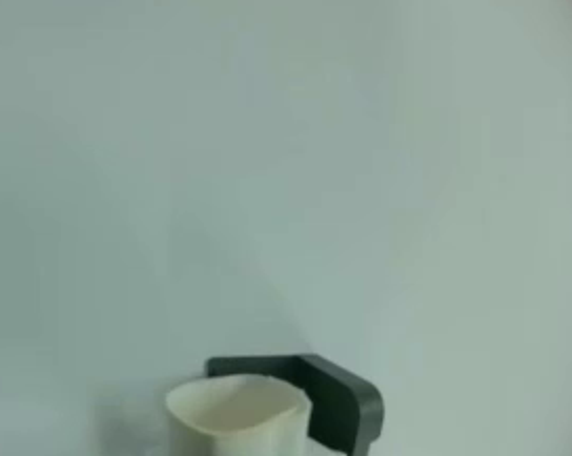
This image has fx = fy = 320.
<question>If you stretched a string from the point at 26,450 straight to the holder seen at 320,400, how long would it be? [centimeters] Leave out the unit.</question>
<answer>23.4</answer>
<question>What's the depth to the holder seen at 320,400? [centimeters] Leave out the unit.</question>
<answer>20.2</answer>
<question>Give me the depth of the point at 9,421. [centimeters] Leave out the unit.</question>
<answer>15.0</answer>
